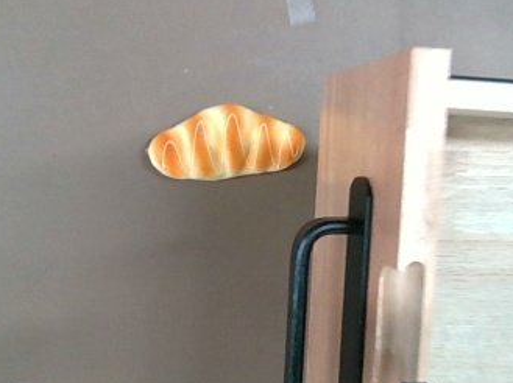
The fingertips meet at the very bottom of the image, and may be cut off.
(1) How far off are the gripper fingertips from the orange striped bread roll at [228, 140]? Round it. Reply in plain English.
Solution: Roughly 35 cm.
